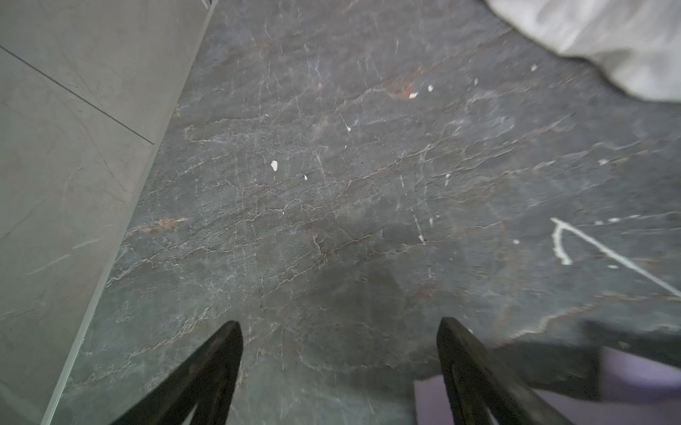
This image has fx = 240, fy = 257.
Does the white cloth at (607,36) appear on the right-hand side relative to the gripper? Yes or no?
yes

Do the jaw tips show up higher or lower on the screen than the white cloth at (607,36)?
lower

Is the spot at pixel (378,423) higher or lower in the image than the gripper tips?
lower

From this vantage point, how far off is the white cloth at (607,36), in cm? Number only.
15.0

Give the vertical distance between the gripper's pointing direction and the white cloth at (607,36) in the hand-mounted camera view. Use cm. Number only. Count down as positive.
-10.8

